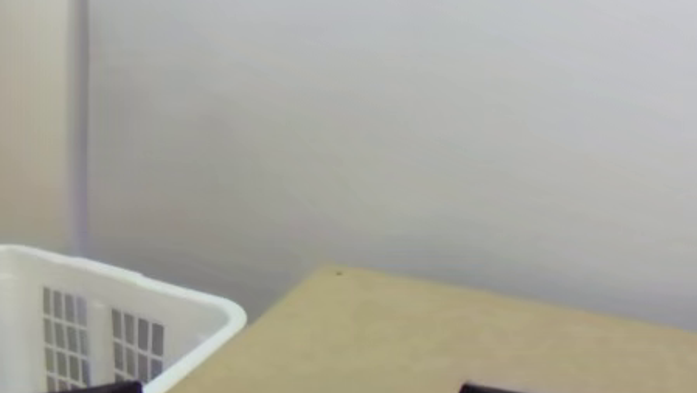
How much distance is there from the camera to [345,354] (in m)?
0.41

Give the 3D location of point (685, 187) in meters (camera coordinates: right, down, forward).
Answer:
(0.382, -0.022, 0.521)

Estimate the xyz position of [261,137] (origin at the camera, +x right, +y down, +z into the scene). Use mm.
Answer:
(-108, -75, 666)

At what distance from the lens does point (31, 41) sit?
71.8cm

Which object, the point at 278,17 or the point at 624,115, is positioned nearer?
the point at 624,115

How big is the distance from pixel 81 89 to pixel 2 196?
0.883ft

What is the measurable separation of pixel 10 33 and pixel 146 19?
28.1 cm

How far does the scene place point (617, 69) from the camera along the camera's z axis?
0.53 metres

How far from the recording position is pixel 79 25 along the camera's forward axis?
706mm

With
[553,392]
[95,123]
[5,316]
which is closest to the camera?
[553,392]

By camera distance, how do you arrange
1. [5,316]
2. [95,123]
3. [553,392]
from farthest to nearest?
[95,123], [5,316], [553,392]

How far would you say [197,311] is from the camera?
0.50 m

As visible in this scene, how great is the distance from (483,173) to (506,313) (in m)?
0.16

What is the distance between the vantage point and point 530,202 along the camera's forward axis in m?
0.58

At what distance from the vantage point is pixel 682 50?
0.50 metres

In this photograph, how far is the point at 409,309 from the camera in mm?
500

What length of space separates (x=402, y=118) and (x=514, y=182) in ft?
0.48

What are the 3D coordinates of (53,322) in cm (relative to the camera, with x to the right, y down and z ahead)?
(-36.3, 14.9, 57.6)

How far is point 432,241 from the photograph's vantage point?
623 millimetres

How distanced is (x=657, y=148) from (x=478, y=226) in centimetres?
22.9

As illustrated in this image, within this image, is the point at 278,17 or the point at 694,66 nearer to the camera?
the point at 694,66

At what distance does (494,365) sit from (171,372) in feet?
0.83

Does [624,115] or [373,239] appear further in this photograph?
[373,239]
